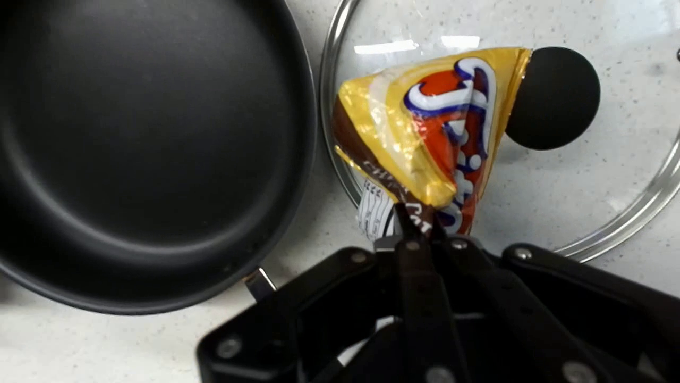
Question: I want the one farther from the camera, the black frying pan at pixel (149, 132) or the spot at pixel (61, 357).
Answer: spot at pixel (61, 357)

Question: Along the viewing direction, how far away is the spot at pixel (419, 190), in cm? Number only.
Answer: 14.5

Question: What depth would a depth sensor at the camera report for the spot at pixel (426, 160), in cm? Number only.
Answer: 14.5

